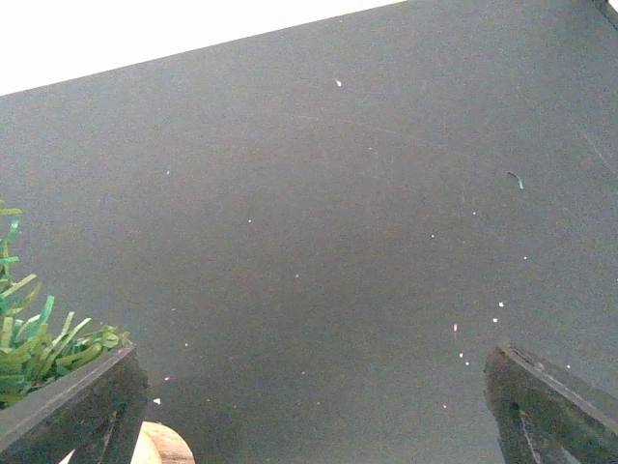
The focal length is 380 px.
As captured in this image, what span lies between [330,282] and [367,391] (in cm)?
9.2

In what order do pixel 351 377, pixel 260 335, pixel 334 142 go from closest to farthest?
pixel 351 377
pixel 260 335
pixel 334 142

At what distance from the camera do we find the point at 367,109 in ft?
1.377

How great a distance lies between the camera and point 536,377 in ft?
0.239

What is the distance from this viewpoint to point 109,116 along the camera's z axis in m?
0.504

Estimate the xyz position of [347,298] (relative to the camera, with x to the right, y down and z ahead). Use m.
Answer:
(0.035, 0.054, 0.317)

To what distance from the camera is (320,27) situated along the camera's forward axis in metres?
0.513

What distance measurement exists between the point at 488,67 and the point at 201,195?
1.139ft

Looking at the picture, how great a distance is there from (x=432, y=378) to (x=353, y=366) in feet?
0.189

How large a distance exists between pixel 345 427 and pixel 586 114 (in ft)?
1.197

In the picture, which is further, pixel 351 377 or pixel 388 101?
pixel 388 101

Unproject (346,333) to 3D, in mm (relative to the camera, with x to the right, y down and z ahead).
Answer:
(33, 81, 303)

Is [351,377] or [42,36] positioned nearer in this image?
[351,377]

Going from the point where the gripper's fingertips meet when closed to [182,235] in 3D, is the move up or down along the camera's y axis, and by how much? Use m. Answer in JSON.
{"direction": "up", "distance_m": 0.031}

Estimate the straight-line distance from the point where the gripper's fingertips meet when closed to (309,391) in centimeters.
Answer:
21.0

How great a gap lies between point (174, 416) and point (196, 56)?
0.465 m

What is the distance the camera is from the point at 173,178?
424 millimetres

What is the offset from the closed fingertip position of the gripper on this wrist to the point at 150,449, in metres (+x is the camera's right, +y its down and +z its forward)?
(-0.102, 0.106, 0.145)

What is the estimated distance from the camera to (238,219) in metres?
0.378

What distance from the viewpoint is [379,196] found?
1.183 ft

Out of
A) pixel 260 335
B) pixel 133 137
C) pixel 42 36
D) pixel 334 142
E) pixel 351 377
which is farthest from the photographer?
pixel 42 36

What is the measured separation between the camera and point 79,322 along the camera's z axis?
35.4 centimetres

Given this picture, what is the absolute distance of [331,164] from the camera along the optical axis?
0.391 metres

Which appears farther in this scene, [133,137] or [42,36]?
[42,36]

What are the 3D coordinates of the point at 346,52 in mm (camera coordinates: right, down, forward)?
(52, -228, 476)

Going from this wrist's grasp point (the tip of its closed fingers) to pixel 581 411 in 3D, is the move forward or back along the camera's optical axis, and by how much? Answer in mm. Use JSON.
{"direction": "back", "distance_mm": 34}

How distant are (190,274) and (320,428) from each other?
17.9cm
